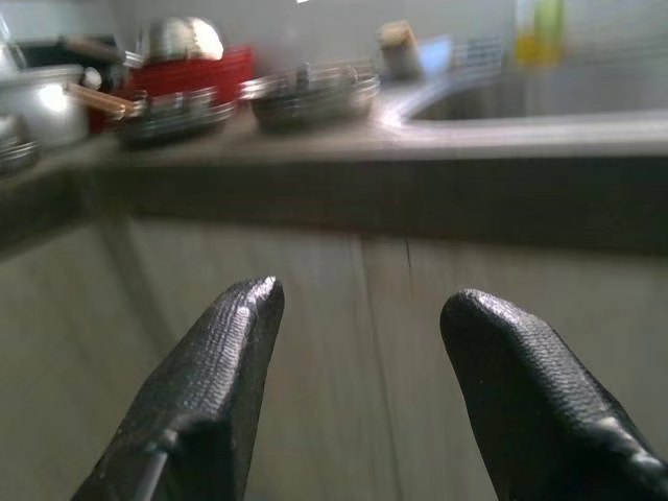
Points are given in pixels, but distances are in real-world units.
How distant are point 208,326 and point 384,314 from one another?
1.414 ft

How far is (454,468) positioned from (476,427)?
56.8 cm

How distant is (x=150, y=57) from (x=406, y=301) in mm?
696

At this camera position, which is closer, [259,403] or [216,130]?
[259,403]

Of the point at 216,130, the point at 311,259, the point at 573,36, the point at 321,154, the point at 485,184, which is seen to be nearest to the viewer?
the point at 485,184

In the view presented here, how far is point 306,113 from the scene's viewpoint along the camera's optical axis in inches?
19.33

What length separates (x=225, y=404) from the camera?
0.197ft

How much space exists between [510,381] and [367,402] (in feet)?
1.775

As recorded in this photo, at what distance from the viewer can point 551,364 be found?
0.217 feet

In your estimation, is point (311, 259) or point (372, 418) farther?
point (372, 418)

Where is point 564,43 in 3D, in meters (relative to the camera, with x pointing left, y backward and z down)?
(-0.391, -0.734, -0.357)

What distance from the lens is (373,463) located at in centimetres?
64.8

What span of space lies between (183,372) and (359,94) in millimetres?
479

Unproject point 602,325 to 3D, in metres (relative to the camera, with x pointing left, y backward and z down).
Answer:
(-0.237, -0.381, 0.067)

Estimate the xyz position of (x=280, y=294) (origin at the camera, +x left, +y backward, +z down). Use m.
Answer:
(0.013, -0.097, 0.010)

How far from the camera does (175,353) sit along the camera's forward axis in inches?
2.67

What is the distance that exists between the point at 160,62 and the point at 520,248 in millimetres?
751

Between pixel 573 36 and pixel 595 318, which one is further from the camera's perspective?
pixel 573 36

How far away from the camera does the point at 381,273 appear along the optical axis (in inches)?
18.19

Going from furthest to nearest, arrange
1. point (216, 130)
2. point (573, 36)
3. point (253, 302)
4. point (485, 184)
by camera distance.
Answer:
1. point (573, 36)
2. point (216, 130)
3. point (485, 184)
4. point (253, 302)

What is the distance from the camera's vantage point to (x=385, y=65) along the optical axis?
77.0 cm

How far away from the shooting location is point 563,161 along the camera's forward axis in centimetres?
32.0

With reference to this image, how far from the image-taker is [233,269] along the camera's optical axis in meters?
0.565
